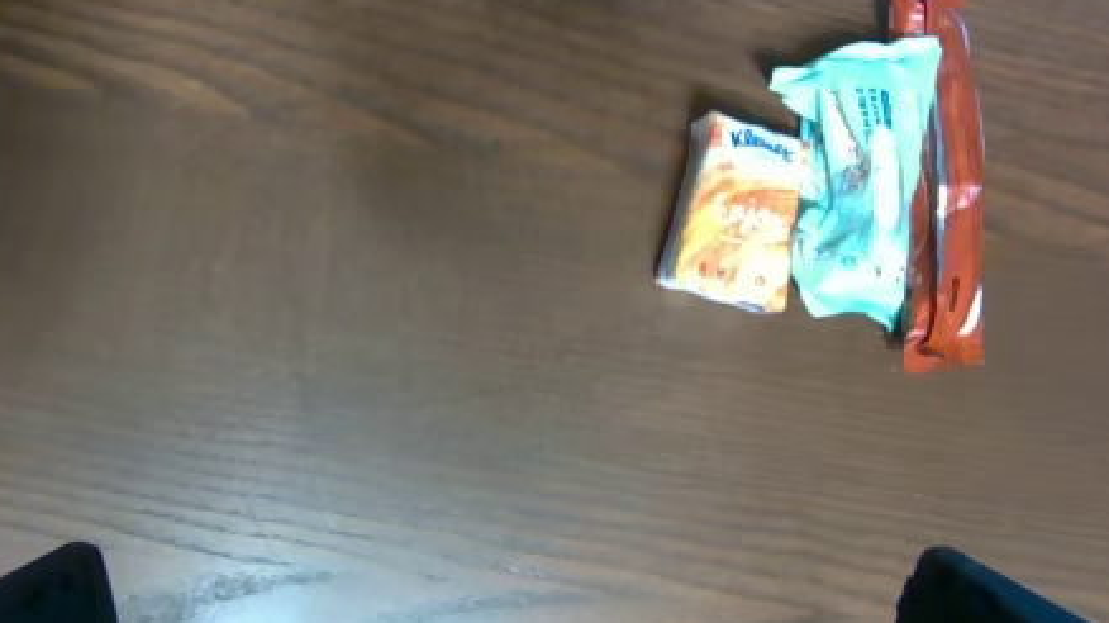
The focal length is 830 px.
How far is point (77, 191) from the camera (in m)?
0.329
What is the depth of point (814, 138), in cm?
34.9
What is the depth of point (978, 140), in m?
0.353
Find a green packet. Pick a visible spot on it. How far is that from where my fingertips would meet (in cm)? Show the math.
Where the fingertips would meet: pixel (496, 593), depth ≈ 9.5 cm
Green packet: pixel (862, 94), depth ≈ 33.5 cm
Ahead = object depth - fingertip depth = 33.5 - 9.5 = 24.0 cm
Right of the fingertips ≈ 14.7 cm
Down from the fingertips ≈ -11.9 cm
Straight-line distance = √(ahead² + right² + down²) = √(24.0² + 14.7² + (-11.9)²) = 30.6 cm
